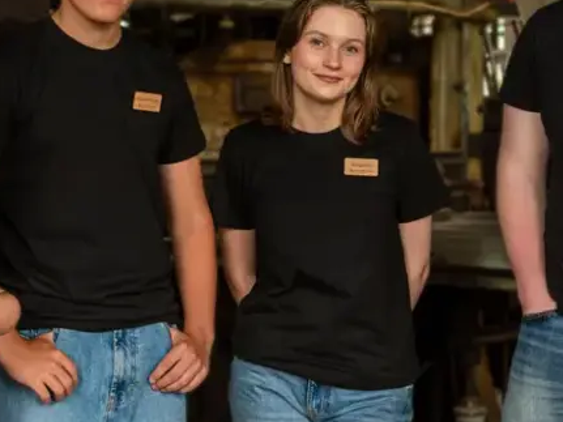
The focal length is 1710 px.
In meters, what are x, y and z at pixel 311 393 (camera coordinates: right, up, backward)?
(0.05, -0.27, -2.57)

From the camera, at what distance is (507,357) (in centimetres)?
538

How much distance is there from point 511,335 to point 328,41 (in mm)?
2246

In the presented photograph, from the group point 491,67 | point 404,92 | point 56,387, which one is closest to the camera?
point 56,387

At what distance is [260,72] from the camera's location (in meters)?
6.82

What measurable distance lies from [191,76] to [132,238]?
4269 mm

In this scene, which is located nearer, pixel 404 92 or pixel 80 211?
pixel 80 211

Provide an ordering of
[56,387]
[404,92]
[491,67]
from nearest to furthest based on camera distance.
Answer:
[56,387], [404,92], [491,67]

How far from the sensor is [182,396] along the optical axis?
2.58m

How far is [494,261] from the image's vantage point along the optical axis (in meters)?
4.30

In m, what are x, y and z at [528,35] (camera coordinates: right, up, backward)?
(0.36, 0.26, -2.49)

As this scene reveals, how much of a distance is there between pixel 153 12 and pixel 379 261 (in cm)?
478

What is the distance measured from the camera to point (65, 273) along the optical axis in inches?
96.8

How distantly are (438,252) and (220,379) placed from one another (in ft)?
2.97

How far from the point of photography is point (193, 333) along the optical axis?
262 cm

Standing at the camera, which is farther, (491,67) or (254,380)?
(491,67)

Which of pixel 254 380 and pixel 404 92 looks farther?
pixel 404 92

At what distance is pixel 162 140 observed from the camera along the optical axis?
2.58 metres

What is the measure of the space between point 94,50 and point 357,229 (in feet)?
1.58

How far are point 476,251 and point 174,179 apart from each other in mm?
1935

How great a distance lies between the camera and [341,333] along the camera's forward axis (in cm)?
257

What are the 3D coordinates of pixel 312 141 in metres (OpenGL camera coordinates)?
(0.05, 0.11, -2.65)

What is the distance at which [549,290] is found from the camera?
2.44m
